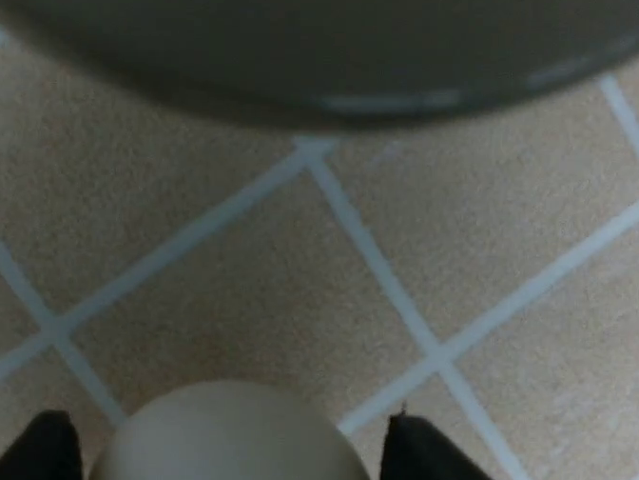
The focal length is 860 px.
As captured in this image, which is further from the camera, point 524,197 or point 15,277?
point 524,197

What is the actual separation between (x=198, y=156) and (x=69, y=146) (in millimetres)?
19

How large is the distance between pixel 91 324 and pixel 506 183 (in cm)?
6.9

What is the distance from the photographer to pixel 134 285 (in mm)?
126

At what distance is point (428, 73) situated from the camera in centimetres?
13.8

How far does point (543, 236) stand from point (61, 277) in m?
0.08

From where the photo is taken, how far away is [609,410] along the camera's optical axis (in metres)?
0.15

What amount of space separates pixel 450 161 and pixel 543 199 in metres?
0.02

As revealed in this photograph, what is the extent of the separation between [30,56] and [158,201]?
2.8 cm

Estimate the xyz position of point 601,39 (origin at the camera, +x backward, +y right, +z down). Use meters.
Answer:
(-0.147, 0.045, -0.032)

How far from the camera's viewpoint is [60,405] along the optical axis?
12.3 centimetres

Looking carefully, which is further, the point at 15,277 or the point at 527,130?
the point at 527,130

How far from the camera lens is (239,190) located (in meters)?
0.13

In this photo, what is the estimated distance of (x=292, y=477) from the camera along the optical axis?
0.10 metres

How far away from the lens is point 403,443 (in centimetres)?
10.8

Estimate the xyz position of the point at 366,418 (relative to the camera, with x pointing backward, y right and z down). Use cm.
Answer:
(-13.7, 0.7, 2.8)

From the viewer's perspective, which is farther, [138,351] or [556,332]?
[556,332]

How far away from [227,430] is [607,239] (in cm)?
7.7

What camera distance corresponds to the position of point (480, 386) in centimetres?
14.2

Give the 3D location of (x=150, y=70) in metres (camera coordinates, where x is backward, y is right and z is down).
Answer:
(-0.125, -0.025, -0.025)

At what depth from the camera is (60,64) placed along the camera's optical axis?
12.2 centimetres
